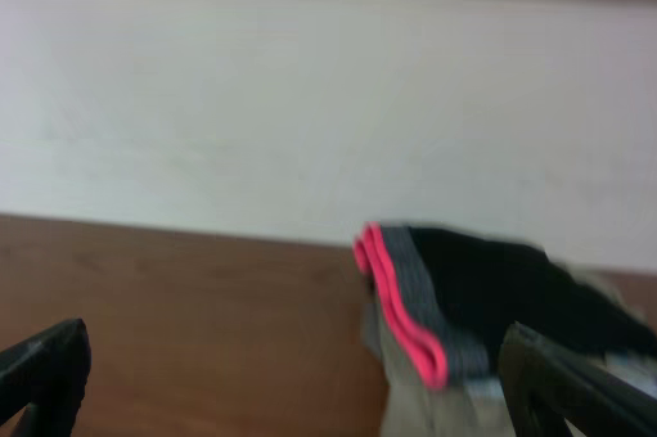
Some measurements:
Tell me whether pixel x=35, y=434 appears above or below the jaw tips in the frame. In the frame, pixel x=35, y=434 is below the jaw tips.
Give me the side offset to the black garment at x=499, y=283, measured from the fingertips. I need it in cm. Just about 21 centimeters right.
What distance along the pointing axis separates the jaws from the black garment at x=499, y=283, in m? Around 0.29 meters forward.
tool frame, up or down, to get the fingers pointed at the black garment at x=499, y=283 You'd move down.
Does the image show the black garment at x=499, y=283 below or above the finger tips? In the image, the black garment at x=499, y=283 is above the finger tips.
